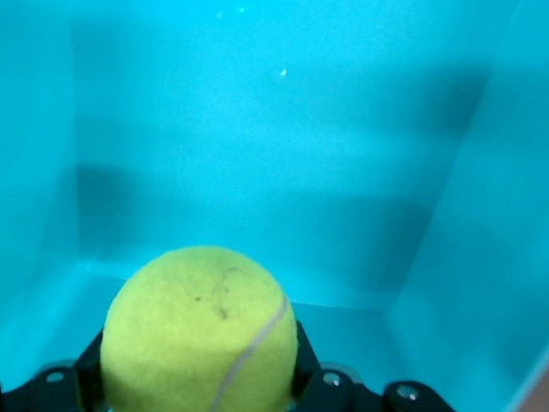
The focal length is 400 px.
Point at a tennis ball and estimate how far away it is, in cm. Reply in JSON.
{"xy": [200, 344], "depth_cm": 11.1}
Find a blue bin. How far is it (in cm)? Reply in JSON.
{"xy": [337, 114], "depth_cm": 23.0}
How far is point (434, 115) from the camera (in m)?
0.23
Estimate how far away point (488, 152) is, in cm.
20.0
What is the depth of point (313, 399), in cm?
10.3
